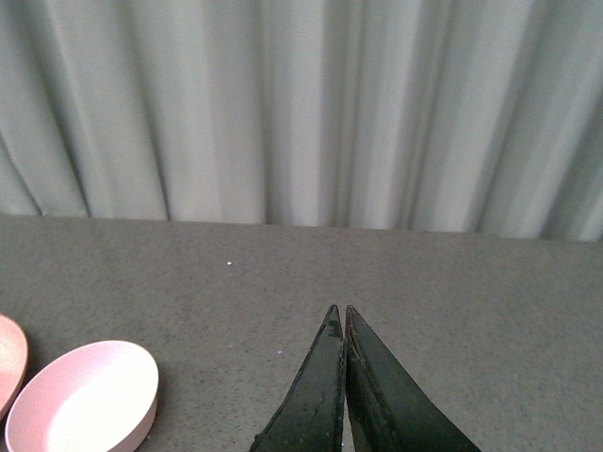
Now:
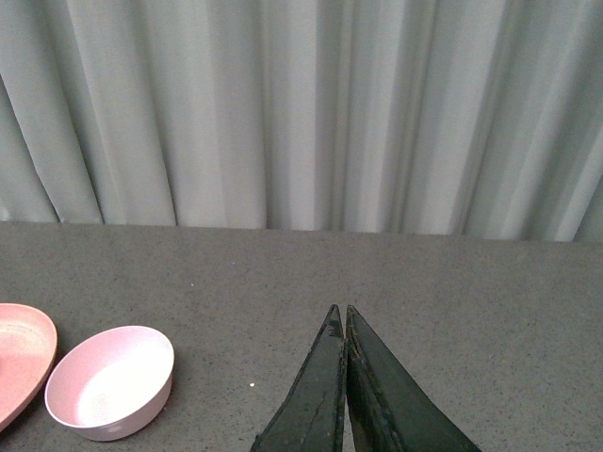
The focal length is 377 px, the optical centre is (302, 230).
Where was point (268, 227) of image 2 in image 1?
[267, 222]
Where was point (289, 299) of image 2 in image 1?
[290, 306]
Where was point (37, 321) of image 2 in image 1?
[8, 332]
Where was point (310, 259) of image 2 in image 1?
[313, 259]
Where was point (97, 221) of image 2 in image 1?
[82, 215]
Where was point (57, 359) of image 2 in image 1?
[26, 377]
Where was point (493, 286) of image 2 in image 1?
[514, 292]
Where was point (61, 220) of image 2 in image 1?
[43, 213]
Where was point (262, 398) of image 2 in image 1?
[259, 425]
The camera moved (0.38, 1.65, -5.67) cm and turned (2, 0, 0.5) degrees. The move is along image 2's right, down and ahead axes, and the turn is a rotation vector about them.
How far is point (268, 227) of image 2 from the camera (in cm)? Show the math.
Same point in image 1: (267, 222)
Lens distortion: small
With the camera's turn undone = (267, 222) rotated by (-2, 0, -0.5) degrees = (267, 235)
Parallax in y = 235 - 227 = 8 px, too small to triangulate
Depth ≈ 75.2 cm
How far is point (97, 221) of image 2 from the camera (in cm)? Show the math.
Same point in image 1: (82, 215)
Lens distortion: small
With the camera's turn undone = (82, 215) rotated by (-2, 0, -0.5) degrees = (82, 230)
Parallax in x = 82 - 97 = -15 px
Pixels from centre = 82 - 302 = -220 px
Depth = (focal length × move right - pixels from centre × move ahead) / parallax = (377 × 0.38 - (-220) × (-5.67)) / (-15) = (143.26 - 1247.4) / (-15) = -1104.14 / (-15) = 73.6 cm
